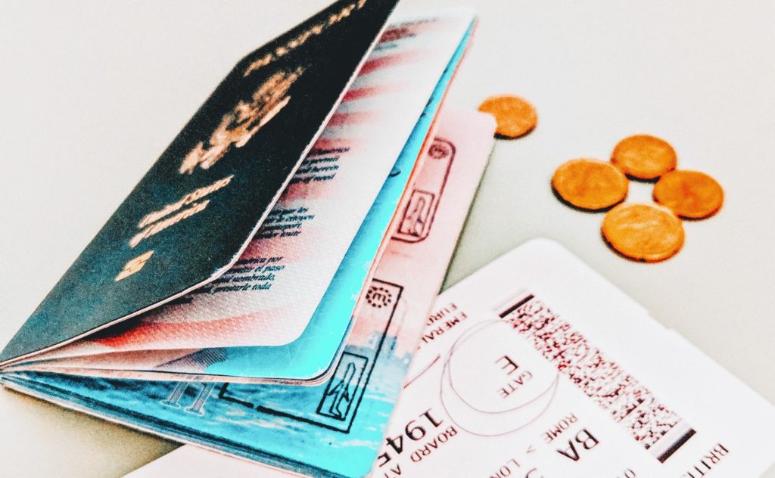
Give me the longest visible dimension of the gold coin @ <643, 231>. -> 0.8 in
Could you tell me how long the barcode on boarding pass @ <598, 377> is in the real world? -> 1.9 in
